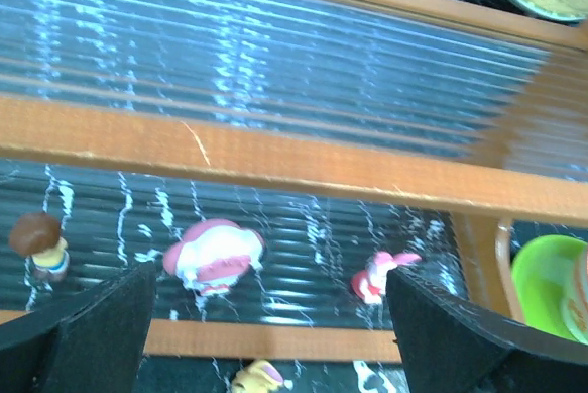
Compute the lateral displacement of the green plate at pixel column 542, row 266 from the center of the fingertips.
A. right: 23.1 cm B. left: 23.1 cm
A.
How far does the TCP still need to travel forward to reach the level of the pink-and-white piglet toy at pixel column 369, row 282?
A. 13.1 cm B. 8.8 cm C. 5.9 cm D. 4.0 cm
C.
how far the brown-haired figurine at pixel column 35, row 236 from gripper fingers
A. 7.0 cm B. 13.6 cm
B.
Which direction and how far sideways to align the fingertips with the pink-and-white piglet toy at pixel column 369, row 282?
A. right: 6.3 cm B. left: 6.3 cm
A.
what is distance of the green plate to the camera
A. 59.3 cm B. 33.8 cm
B.
